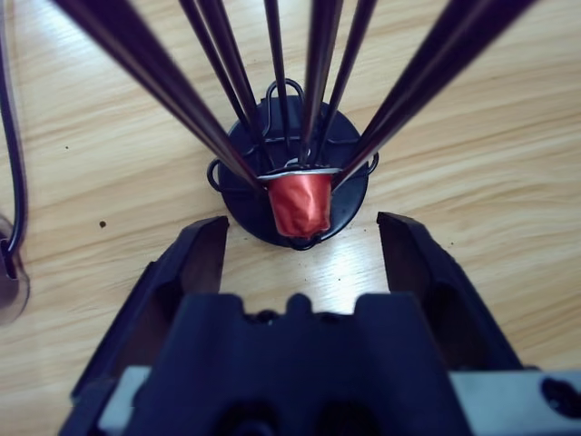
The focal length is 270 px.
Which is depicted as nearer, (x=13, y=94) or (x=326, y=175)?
(x=326, y=175)

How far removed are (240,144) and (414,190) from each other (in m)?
0.134

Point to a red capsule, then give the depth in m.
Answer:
(301,203), 0.103 m

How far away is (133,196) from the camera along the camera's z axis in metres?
0.202

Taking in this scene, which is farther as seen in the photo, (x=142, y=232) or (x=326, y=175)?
(x=142, y=232)

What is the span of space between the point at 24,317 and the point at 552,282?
41.2cm

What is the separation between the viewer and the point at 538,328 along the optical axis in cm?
20.9

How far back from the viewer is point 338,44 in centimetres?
20.1

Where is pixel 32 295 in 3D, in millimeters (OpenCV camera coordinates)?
(-203, 49, 200)

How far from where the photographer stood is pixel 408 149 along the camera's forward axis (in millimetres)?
205

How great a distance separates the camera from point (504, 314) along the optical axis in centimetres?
20.9

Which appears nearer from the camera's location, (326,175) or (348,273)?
(326,175)

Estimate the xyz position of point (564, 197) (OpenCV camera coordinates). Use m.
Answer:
(0.210, -0.027, 0.208)

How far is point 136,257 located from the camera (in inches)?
7.97

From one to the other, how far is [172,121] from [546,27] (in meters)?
0.307

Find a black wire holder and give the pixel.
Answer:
(344, 202)

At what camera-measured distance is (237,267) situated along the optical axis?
0.671 ft

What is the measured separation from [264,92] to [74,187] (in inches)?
6.28

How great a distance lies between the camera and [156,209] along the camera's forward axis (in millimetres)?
202
